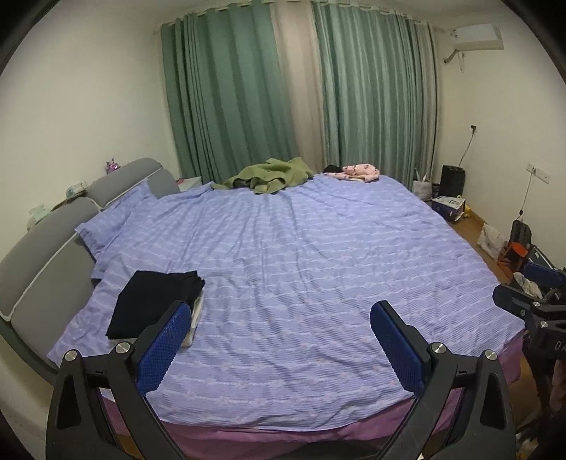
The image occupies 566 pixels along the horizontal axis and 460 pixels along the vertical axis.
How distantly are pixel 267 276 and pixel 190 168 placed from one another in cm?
218.2

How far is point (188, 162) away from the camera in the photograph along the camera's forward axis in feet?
7.756

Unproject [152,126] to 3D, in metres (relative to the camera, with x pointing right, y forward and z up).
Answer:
(-1.385, 1.852, 1.255)

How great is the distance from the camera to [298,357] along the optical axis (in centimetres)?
51.5

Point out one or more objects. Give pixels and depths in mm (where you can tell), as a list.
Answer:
- bed (318, 247): 876 mm
- crumpled olive-green garment (272, 174): 1515 mm
- folded black garment (155, 300): 610 mm
- pink garment (357, 172): 1582 mm
- grey headboard (46, 254)

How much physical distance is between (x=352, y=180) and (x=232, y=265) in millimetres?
1164

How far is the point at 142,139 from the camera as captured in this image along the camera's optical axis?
1.693 metres

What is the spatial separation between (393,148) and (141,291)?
278.7 centimetres

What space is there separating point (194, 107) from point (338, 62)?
1649mm

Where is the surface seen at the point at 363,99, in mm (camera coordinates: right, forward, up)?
(918, 1881, 1546)

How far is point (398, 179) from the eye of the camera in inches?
95.41

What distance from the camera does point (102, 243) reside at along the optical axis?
2.743ft

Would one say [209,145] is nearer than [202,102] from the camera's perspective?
No

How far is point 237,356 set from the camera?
1.759ft

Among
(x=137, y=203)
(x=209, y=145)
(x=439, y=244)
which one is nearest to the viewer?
(x=439, y=244)

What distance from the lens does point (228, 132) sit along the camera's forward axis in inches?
85.59

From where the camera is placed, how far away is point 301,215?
1.111 metres
